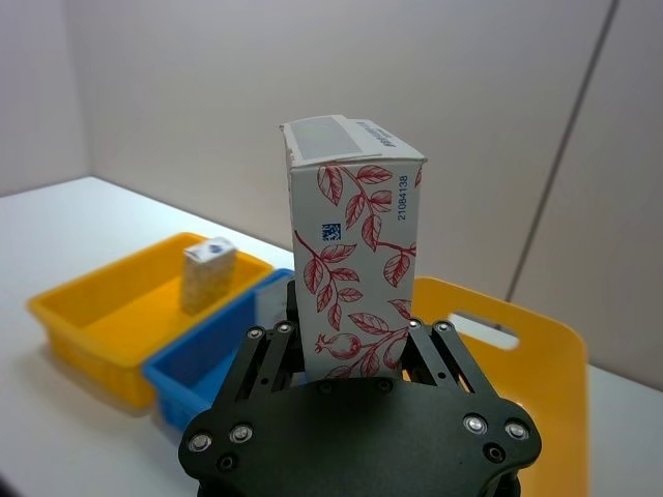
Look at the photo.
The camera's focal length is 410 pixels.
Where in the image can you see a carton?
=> 351,268
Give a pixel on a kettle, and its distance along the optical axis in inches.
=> Kettle not visible
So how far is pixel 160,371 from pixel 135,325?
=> Around 7.1 in
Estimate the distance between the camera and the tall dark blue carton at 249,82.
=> Tall dark blue carton not found
